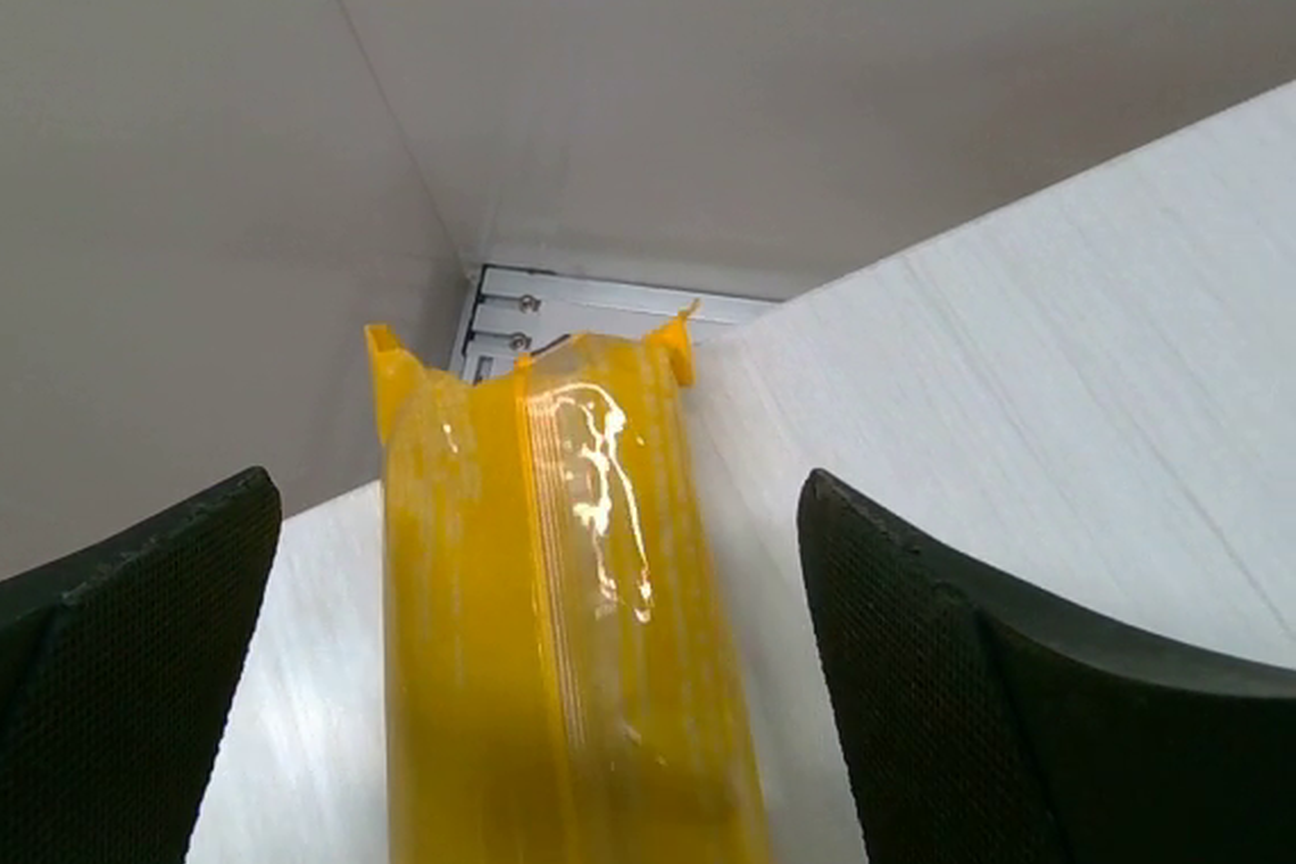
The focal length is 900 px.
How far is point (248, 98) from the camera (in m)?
0.364
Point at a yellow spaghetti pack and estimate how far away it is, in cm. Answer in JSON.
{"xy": [571, 758], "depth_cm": 15.3}
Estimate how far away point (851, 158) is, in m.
0.459
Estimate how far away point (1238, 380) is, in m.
0.205
